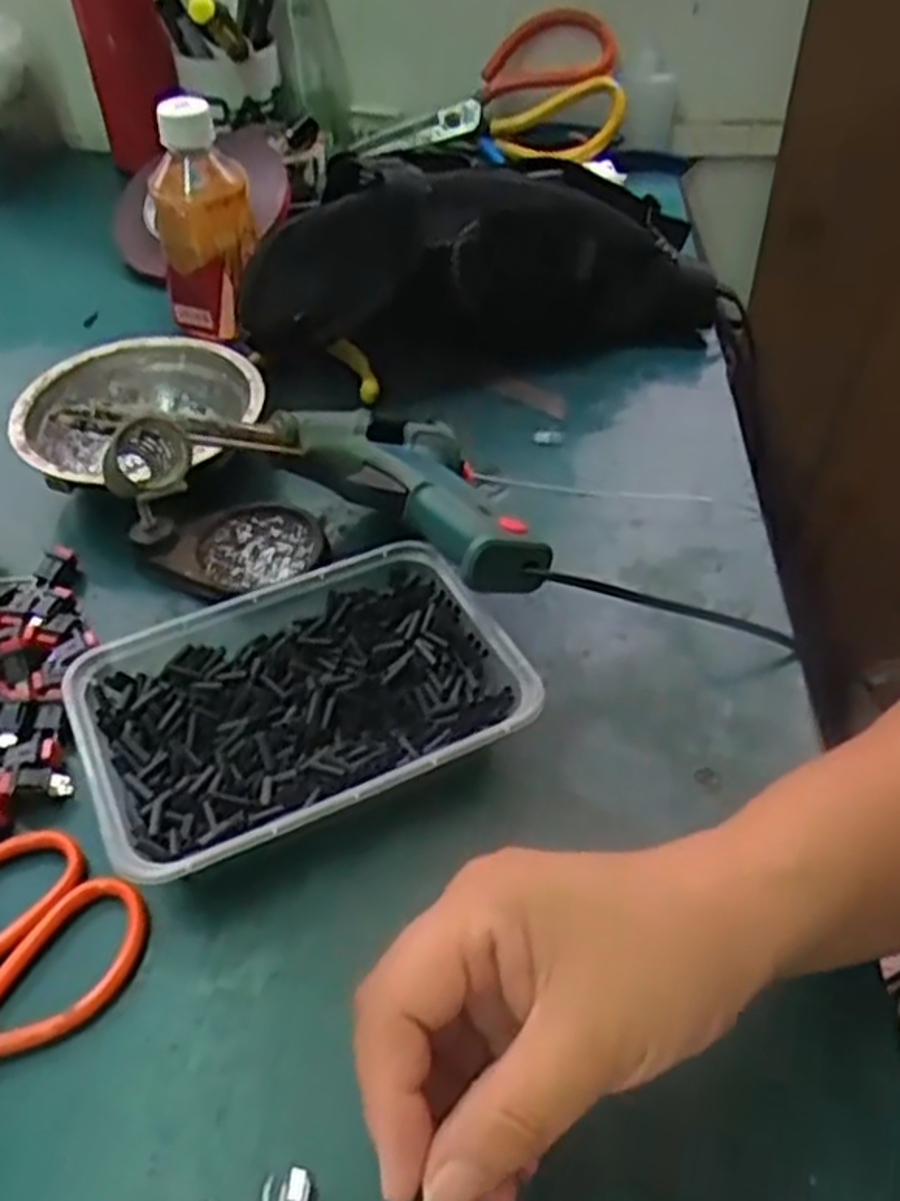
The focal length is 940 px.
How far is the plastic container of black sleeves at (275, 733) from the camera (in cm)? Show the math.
Edge pixels: (87, 785), (497, 621)
Real size ≈ 17.6 cm
Size in the image = √((497 − 87)² + (785 − 621)²) = 442 px
Depth = focal length × real size ÷ size in the image = 940 × 17.6 ÷ 442 = 37.4 cm
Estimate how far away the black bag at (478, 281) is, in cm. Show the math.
Edge pixels: (242, 278), (714, 278)
Real size ≈ 28.1 cm
Size in the image = 714 − 242 = 472 px
Depth = focal length × real size ÷ size in the image = 940 × 28.1 ÷ 472 = 56.0 cm
